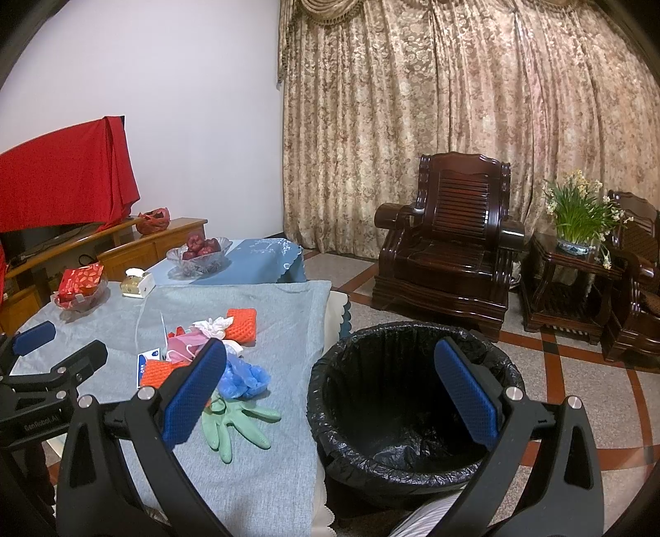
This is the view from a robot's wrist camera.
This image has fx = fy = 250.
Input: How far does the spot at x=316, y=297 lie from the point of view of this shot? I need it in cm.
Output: It's roughly 58.2 centimetres from the lens.
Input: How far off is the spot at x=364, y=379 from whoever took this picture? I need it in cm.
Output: Its depth is about 46.2 centimetres.
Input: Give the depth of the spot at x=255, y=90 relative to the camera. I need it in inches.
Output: Maybe 79.3 inches.
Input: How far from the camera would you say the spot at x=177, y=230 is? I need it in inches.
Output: It's about 55.5 inches away.
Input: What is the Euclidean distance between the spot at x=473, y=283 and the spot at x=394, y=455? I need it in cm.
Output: Close to 99.6 centimetres.
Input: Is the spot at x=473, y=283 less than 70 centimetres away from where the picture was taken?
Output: Nope.
